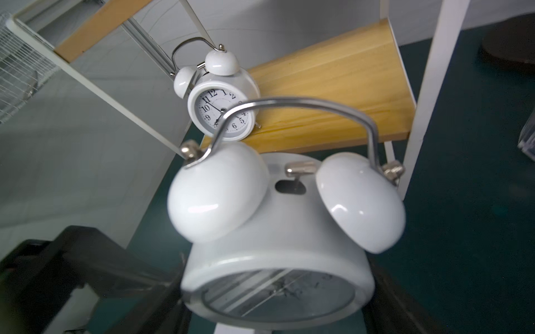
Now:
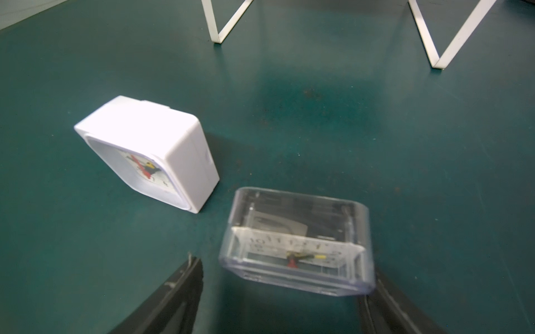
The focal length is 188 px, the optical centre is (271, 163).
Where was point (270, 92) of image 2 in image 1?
hidden
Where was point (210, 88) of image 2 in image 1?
hidden
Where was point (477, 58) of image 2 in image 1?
[435, 169]
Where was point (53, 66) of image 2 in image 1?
[171, 249]
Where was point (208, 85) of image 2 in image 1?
hidden
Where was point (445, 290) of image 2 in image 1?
out of view
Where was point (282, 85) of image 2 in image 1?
hidden
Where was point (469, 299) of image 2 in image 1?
out of view
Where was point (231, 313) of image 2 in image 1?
out of view
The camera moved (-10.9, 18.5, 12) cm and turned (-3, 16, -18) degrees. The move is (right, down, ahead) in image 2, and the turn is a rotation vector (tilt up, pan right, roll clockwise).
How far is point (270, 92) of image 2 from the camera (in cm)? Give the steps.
Match in image 1: hidden, so can't triangulate
Depth by eye: about 21.3 cm
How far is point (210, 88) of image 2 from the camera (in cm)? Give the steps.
Match in image 1: hidden, so can't triangulate
Depth by eye: about 21.8 cm
